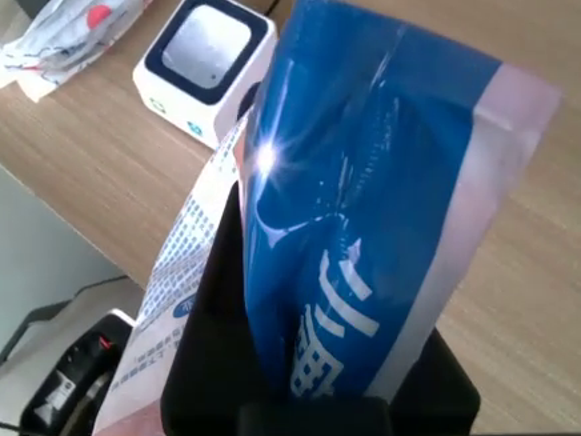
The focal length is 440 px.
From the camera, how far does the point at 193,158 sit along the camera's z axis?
415mm

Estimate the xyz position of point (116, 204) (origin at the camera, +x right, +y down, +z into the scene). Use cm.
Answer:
(-16.8, -1.3, 40.6)

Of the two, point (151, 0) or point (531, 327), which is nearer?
point (531, 327)

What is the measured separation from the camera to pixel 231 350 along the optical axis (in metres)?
0.074

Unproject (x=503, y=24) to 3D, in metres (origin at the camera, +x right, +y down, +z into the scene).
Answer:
(0.207, -0.190, 0.446)

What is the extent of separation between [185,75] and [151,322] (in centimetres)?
30.3

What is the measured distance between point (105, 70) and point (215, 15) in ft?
0.481

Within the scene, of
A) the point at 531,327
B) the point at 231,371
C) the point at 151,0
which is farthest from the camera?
the point at 151,0

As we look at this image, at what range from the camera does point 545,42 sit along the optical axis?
1.443 ft

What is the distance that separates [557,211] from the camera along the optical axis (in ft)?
1.298

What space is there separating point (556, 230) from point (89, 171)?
42.8 cm

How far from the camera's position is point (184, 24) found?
1.246 feet

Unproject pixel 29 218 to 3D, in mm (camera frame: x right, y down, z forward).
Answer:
(-735, 0, 1159)

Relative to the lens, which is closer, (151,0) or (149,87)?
(149,87)

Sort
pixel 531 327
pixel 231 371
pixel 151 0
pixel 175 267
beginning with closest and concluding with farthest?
1. pixel 231 371
2. pixel 175 267
3. pixel 531 327
4. pixel 151 0

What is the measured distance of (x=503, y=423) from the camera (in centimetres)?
35.5

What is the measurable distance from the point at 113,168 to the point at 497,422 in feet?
1.308

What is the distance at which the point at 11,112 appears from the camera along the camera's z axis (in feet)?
1.424

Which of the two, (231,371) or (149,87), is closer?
(231,371)

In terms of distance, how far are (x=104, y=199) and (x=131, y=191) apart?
0.028 m

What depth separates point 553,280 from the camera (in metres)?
0.381

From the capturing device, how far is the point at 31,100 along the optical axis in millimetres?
437

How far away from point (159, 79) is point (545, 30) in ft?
1.224
